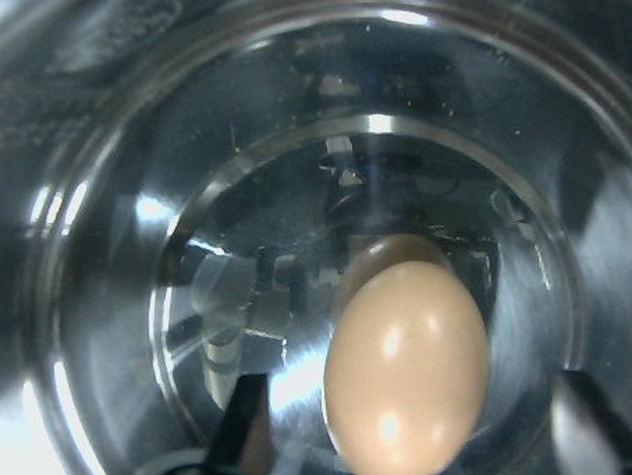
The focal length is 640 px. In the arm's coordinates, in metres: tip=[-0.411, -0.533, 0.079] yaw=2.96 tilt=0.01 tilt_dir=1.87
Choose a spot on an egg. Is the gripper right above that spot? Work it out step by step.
Egg: pixel (407, 364)
Spot straight below the gripper: (409, 403)
Error right in the image: about -0.001 m
Error up in the image: about 0.012 m
Image right, in the arm's axes = (cos(yaw), sin(yaw)) = (cos(2.96), sin(2.96)) = (-0.984, 0.181)
Image up, in the arm's axes = (-sin(yaw), cos(yaw)) = (-0.181, -0.984)
Move = error right * image right + error up * image up = -0.001 * (-0.984, 0.181) + 0.012 * (-0.181, -0.984) = (-0.001, -0.012) m
Goal = tip + move = (-0.411, -0.533) + (-0.001, -0.012) = (-0.412, -0.545) m
Distance to move = sqrt((-0.001)^2 + (-0.012)^2) = 0.012 m
Lined up (within 0.02 m)? 0.012 < 0.02, so yes
